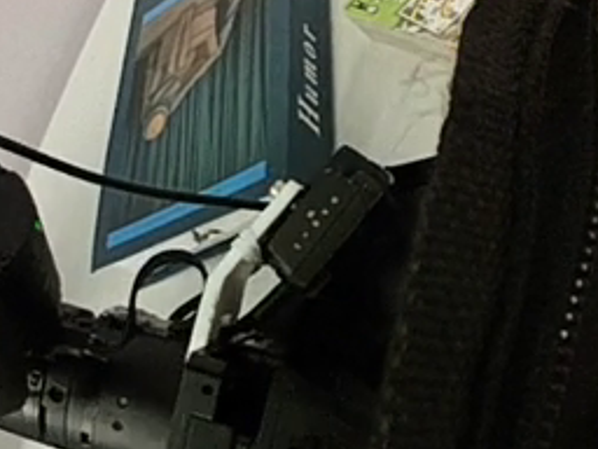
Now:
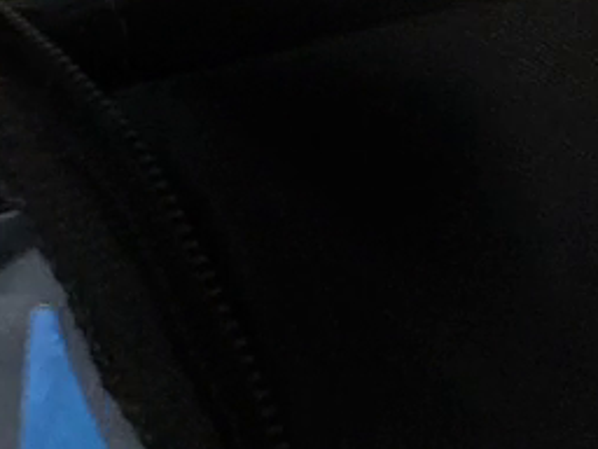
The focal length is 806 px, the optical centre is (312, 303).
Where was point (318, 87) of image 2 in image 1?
out of view
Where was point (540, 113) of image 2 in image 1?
out of view
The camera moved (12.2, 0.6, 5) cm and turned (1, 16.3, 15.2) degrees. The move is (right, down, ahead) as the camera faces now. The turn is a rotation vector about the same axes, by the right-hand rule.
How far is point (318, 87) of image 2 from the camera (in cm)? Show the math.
Match in image 1: out of view, so can't triangulate
Depth ≈ 19.7 cm
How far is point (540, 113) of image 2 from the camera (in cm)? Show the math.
Match in image 1: out of view, so can't triangulate
Depth ≈ 17.2 cm
